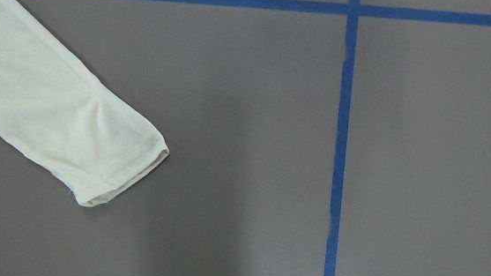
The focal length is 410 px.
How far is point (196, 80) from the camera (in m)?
0.37
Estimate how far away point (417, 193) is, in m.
0.36
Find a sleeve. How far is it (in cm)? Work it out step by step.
Location: (50, 108)
Endpoints: (8, 141), (80, 61)
Size in the image = sqrt((80 - 8)^2 + (141 - 61)^2) = 108 px
Physical size ≈ 9.9 cm
Distance = focal length * physical size / size in the image = 410 * 9.9 / 108 = 37.6 cm
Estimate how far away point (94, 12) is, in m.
0.37
